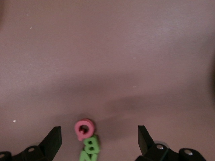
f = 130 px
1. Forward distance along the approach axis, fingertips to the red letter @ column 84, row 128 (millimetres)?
62 mm
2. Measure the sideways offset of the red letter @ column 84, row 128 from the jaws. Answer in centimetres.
left 3.0 cm
